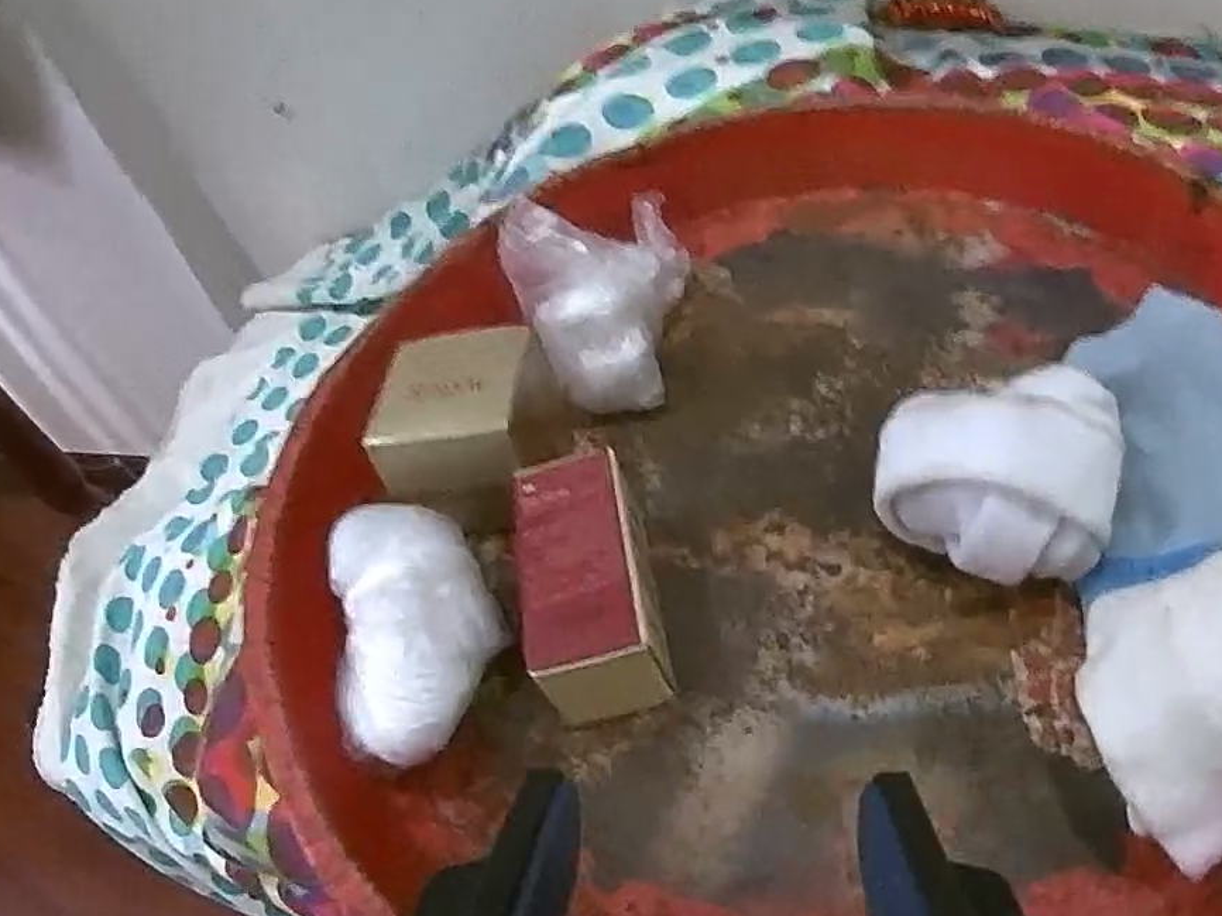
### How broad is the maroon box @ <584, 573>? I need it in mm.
33 millimeters

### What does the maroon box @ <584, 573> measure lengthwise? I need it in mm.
69 millimeters

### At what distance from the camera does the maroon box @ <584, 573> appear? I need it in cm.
20.4 centimeters

